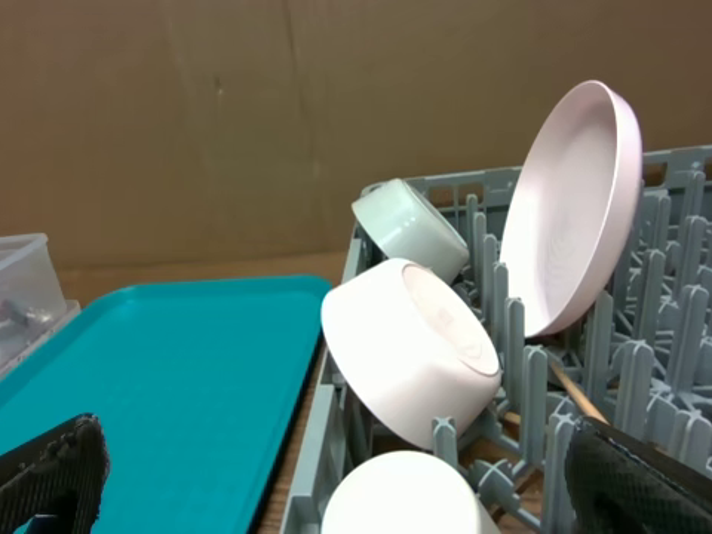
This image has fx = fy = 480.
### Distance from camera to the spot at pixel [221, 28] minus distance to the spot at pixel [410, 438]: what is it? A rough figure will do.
12in

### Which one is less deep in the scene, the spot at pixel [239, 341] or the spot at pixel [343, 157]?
the spot at pixel [239, 341]

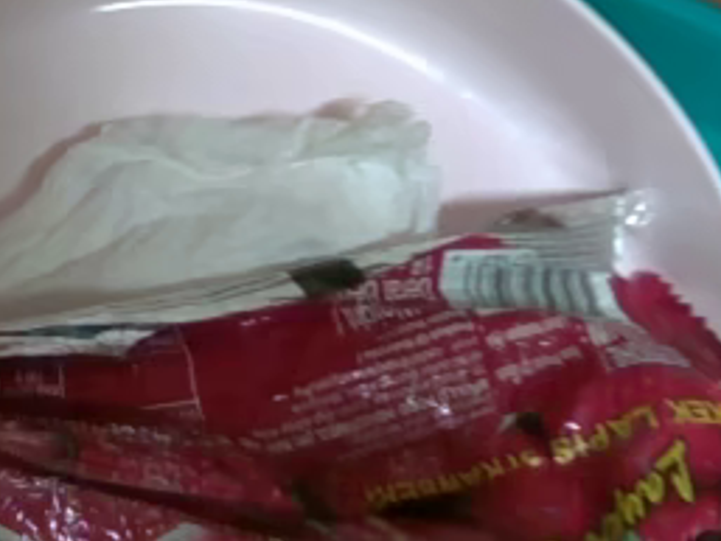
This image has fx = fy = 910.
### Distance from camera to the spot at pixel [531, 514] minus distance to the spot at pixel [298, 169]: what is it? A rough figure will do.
-1in

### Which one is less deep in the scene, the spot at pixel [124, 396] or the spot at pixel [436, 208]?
the spot at pixel [124, 396]

